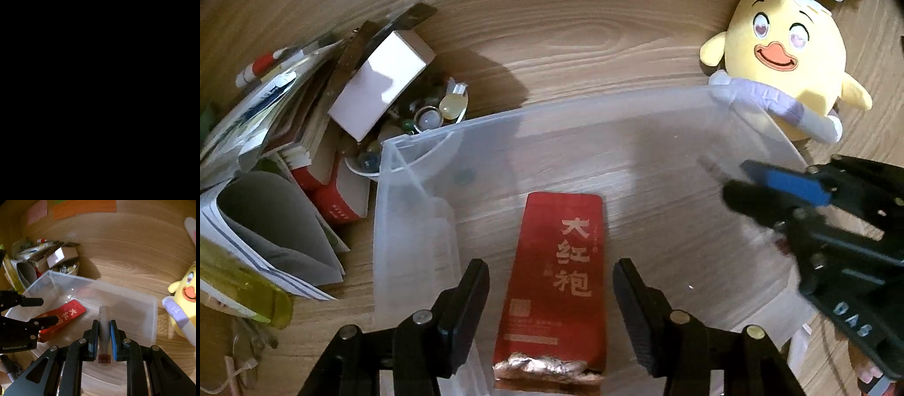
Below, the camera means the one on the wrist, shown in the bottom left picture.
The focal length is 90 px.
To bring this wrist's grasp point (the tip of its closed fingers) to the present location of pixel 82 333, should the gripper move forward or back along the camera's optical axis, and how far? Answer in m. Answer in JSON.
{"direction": "forward", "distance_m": 0.052}

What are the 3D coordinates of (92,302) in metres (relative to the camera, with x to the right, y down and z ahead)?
(-0.013, 0.010, 0.225)

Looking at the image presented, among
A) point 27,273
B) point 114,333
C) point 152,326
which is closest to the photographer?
point 114,333

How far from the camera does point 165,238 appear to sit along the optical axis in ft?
0.464

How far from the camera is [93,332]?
0.298 feet

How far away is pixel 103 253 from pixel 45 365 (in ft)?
0.889

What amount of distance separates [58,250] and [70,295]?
130mm

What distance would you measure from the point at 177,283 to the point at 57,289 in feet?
1.122

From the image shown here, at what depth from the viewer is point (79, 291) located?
0.214 meters

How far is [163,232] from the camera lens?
0.134 m

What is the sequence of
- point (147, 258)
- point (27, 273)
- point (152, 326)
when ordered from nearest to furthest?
point (152, 326)
point (147, 258)
point (27, 273)

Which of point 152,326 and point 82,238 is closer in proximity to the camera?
point 152,326

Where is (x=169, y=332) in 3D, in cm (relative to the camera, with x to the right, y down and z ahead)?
(16.7, 8.2, 16.1)

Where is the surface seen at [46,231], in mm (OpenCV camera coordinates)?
(-198, -251, 243)

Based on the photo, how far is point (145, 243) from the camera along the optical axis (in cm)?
17.7

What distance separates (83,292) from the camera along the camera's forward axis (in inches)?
8.34

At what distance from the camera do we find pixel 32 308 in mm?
188

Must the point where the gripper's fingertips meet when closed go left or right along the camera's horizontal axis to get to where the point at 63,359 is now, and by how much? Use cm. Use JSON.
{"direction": "left", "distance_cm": 3.8}

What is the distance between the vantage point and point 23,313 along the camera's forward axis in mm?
162

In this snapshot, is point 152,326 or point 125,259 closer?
point 152,326

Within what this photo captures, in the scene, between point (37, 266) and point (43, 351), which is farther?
point (37, 266)

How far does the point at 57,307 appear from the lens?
0.230 meters

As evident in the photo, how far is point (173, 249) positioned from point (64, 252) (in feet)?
0.927

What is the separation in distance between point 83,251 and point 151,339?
0.284 meters

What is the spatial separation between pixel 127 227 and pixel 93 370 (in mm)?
312

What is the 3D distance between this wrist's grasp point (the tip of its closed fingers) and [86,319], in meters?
0.081

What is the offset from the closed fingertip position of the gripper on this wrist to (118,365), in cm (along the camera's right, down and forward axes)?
(2.8, 8.1, 0.3)
